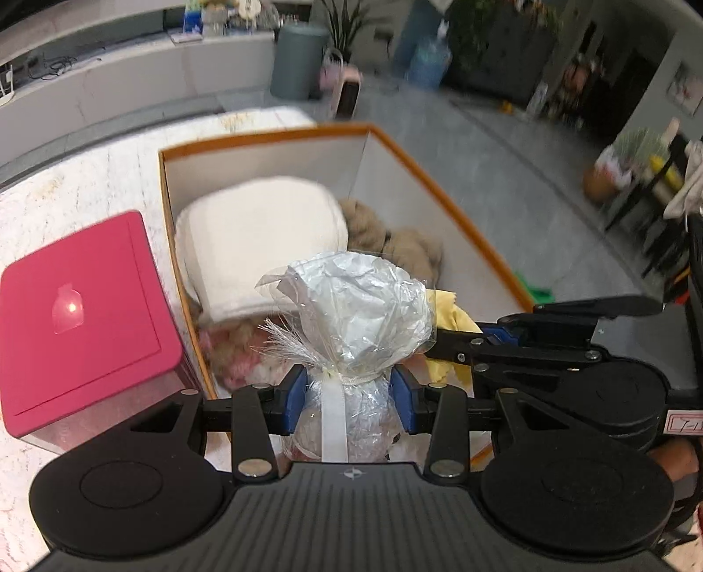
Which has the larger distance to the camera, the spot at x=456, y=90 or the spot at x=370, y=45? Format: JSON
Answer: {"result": "spot at x=456, y=90"}
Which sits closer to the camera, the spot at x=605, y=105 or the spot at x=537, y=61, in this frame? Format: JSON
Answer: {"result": "spot at x=537, y=61"}
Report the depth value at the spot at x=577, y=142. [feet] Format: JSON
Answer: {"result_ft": 8.6}
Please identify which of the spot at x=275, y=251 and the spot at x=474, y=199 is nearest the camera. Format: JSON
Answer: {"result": "spot at x=275, y=251"}
